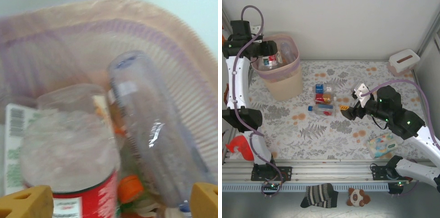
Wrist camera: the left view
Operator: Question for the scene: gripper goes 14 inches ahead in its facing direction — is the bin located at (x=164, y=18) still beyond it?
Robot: no
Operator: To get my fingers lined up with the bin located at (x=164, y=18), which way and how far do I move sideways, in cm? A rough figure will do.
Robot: 4 centimetres to the right
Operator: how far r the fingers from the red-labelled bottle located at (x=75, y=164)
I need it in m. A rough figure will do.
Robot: 0.04 metres
